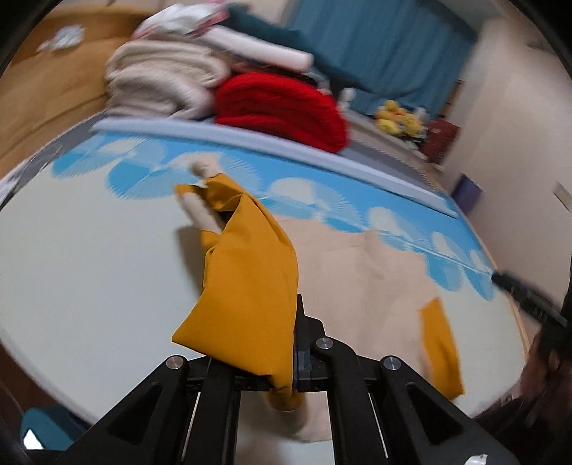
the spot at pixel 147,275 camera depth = 293 millimetres
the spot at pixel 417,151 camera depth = 1268 millimetres
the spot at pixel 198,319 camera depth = 68 millimetres
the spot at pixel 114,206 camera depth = 355 millimetres
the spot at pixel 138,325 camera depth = 236 millimetres
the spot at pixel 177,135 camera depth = 630 millimetres
